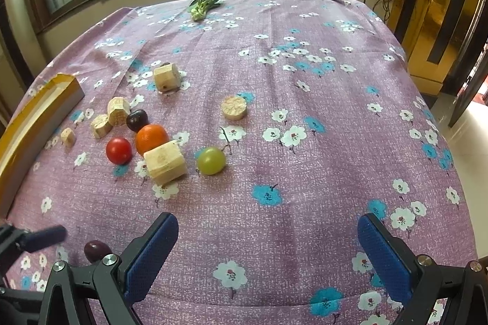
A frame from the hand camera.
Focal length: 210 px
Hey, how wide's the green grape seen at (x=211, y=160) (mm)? Something like 28 millimeters.
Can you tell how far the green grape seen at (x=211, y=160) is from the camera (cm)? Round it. Maybe 18 centimeters.
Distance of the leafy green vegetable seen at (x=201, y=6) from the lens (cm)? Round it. The leafy green vegetable seen at (x=201, y=6) sits about 44 centimeters away.
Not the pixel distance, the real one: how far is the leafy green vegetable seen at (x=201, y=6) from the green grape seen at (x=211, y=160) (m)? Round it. The distance is about 0.48 meters.
